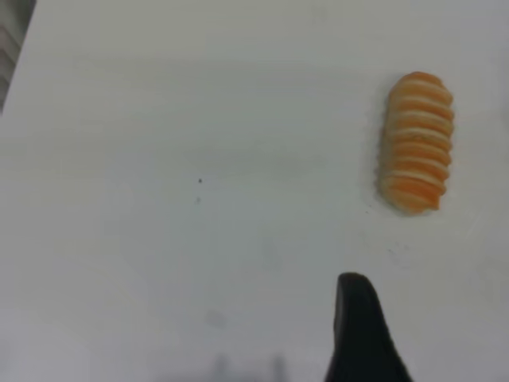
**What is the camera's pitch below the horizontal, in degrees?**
68

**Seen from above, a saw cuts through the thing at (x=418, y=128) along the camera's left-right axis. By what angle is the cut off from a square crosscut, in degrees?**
10

